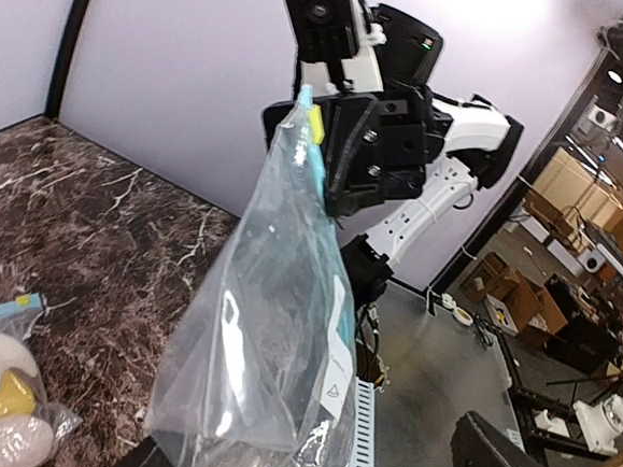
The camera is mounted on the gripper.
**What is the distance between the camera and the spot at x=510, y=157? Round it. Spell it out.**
Forty-nine centimetres

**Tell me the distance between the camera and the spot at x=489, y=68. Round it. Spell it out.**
Fifty-nine centimetres

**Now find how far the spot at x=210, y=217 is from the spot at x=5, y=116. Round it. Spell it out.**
Fifty-one centimetres

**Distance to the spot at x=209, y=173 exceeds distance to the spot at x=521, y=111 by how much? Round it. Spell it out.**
Fourteen centimetres

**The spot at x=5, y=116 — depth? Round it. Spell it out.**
Fifty-six centimetres

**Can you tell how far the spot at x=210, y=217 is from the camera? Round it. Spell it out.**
Sixty-eight centimetres

